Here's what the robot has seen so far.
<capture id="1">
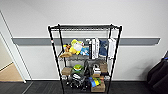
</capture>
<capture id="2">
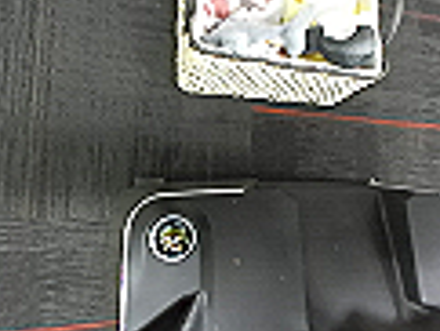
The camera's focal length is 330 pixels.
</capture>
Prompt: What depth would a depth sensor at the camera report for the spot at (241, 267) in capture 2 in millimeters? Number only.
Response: 409

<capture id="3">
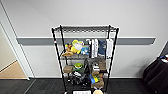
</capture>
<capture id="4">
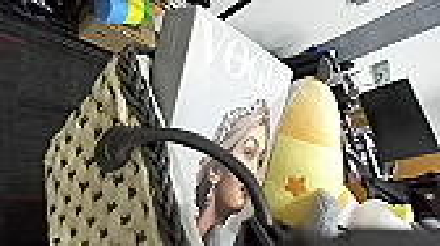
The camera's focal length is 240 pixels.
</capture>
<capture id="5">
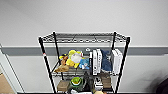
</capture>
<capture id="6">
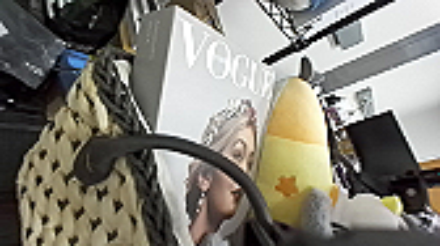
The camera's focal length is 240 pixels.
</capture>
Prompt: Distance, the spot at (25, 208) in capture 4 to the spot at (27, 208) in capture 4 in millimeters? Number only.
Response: 8

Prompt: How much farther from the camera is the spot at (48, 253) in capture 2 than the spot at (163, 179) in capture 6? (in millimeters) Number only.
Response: 439

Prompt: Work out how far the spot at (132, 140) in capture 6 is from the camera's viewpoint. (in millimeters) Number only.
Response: 136

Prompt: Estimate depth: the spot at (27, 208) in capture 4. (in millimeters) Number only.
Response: 882

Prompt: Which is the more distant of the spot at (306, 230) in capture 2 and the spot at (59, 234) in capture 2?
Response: spot at (59, 234) in capture 2

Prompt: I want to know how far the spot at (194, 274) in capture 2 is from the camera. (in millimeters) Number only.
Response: 390

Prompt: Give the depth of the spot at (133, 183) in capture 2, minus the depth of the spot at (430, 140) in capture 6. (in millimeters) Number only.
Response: -2326

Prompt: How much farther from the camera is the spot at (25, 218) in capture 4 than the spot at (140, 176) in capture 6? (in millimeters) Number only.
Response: 725

